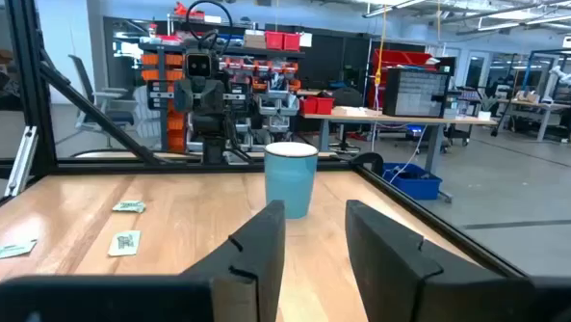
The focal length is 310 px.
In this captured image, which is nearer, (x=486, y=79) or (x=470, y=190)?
(x=470, y=190)

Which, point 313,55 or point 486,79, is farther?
point 486,79

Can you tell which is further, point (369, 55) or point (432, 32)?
point (432, 32)

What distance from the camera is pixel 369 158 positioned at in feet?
2.725

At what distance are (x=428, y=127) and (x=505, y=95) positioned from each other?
2571 millimetres

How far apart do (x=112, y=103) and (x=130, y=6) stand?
2.280 m

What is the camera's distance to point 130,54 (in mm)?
4448

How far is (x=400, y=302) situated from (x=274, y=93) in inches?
86.94

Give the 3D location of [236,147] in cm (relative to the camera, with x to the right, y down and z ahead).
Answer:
(-12.2, -3.5, 77.2)

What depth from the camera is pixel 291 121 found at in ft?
7.803

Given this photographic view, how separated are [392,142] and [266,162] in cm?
414.4

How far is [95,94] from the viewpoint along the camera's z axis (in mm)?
2870

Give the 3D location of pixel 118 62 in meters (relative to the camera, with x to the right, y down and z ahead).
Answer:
(-2.406, -1.424, 4.433)

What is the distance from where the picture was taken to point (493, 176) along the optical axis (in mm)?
3573

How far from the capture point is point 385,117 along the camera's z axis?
2.497 meters

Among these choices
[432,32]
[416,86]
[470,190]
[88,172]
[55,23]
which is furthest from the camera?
[432,32]

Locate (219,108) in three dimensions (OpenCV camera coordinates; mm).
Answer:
(-123, -97, 574)

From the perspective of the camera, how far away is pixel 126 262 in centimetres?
39.4

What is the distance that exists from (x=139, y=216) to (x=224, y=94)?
26.3 cm

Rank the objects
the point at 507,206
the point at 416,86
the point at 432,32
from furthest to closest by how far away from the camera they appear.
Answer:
the point at 432,32, the point at 507,206, the point at 416,86

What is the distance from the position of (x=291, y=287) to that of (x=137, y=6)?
5173mm

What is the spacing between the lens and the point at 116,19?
14.333ft

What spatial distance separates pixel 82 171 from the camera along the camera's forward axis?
0.673m
